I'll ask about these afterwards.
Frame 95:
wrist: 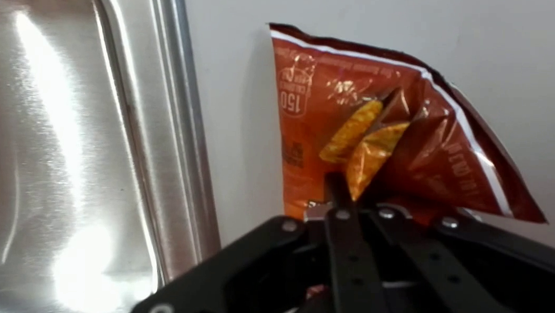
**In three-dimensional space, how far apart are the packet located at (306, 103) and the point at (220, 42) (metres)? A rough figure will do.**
0.07

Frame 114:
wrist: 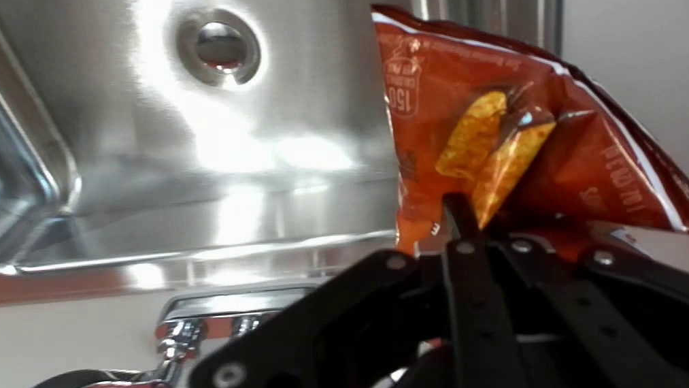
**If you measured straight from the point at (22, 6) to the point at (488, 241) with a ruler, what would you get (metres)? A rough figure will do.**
0.42

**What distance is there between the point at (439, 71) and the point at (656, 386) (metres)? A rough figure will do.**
0.11

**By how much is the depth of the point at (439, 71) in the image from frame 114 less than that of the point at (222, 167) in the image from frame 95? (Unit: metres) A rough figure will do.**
0.07

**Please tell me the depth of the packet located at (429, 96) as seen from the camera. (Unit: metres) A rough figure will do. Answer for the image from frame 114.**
0.16

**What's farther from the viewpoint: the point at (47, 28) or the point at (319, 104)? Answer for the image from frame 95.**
point at (47, 28)

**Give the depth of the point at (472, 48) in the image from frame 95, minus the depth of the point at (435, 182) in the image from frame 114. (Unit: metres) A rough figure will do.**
0.05

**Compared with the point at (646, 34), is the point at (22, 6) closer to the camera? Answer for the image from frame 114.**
no

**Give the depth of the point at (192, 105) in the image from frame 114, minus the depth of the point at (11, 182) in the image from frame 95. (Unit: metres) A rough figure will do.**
0.13

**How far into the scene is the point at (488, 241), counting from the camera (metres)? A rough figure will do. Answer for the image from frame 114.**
0.14

